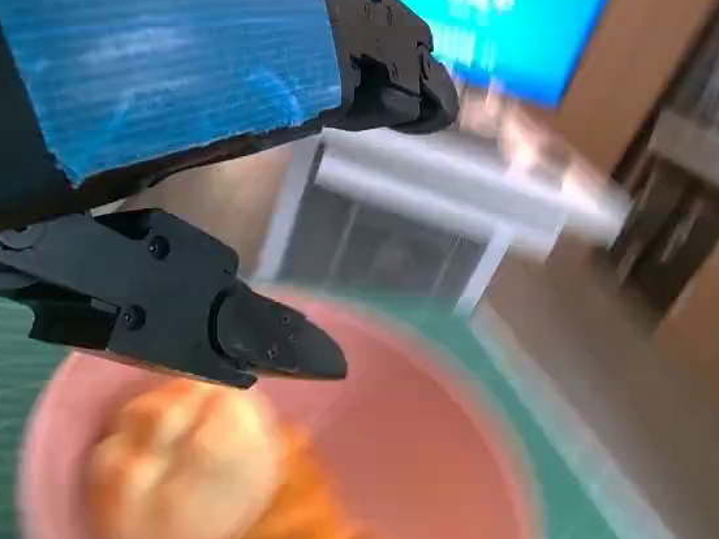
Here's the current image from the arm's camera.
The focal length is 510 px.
1. Is it pixel (642,246) or the bowl located at (447,452) that's farther from the camera? Format: JSON
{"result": "pixel (642,246)"}
2. Less than 0.2 meters from the camera: is that where pixel (29,245) is? Format: JSON
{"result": true}
3. How far away from the viewer does pixel (651,171) sit, in m? Format: JSON
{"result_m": 3.251}
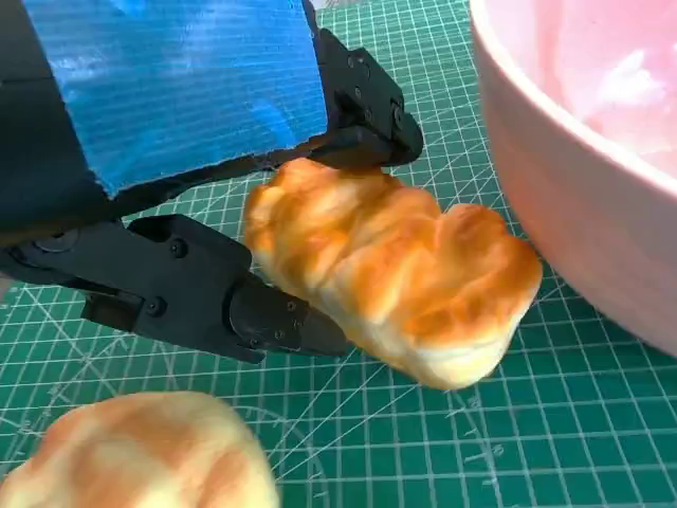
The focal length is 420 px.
4. Is it the bread located at (396,270) or pixel (632,187) that's farther from the camera? Format: JSON
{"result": "bread located at (396,270)"}
5. Less than 0.05 meters from the camera: is that where pixel (75,455) is? Format: JSON
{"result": false}
6. How far away from the viewer does pixel (348,270) sit, in m? Format: JSON
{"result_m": 0.132}
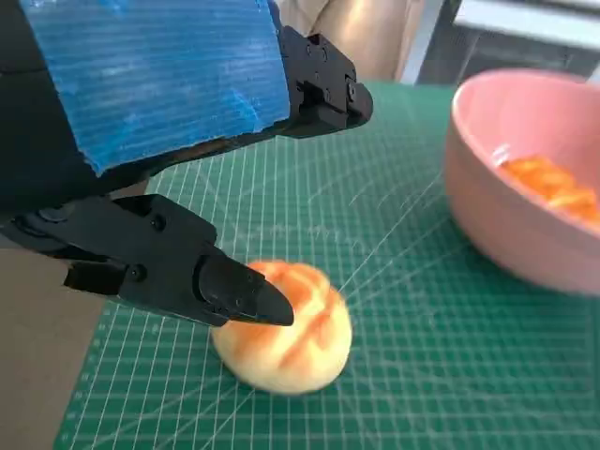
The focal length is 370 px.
7. Is it pixel (189,142) or the bowl located at (511,211) that's farther from the camera? Format: JSON
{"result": "bowl located at (511,211)"}
8. Less than 0.2 meters from the camera: is that where pixel (434,157) is? Format: JSON
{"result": false}
9. How far away from the viewer does pixel (383,98) sit, in m? Format: JSON
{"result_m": 0.429}
